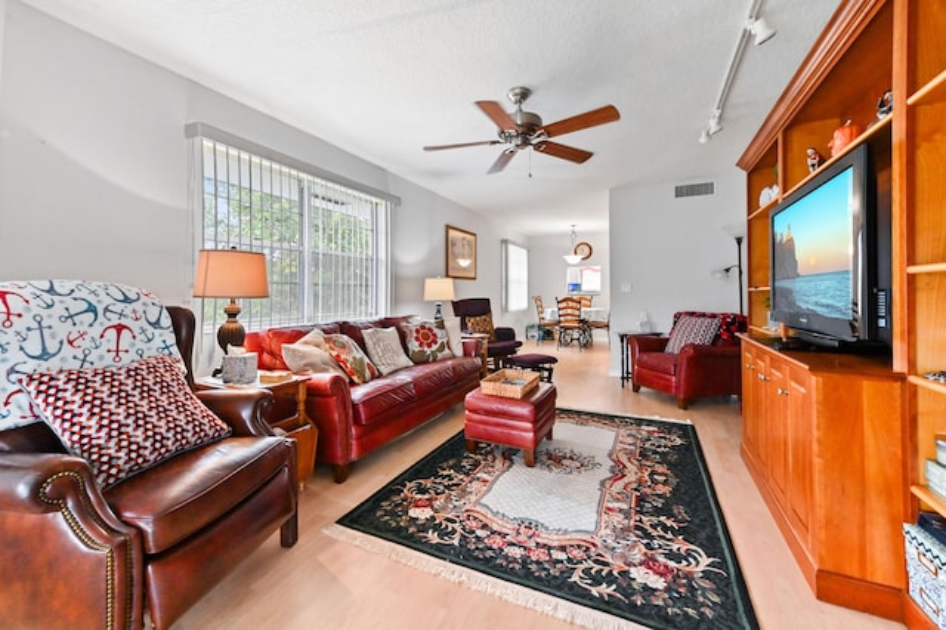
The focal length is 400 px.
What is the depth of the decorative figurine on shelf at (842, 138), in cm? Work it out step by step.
Edge pixels: (830, 153), (859, 126)
Actual size: about 17.4 cm
Size in pixels = sqrt((859 - 830)^2 + (153 - 126)^2) = 40 px
Depth = focal length * actual size / size in pixels = 400 * 17.4 / 40 = 174.0 cm
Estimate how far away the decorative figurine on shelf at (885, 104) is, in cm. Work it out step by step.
Edge pixels: (885, 90), (884, 117)
Actual size: about 10.1 cm
Size in pixels = sqrt((885 - 884)^2 + (117 - 90)^2) = 27 px
Depth = focal length * actual size / size in pixels = 400 * 10.1 / 27 = 149.6 cm
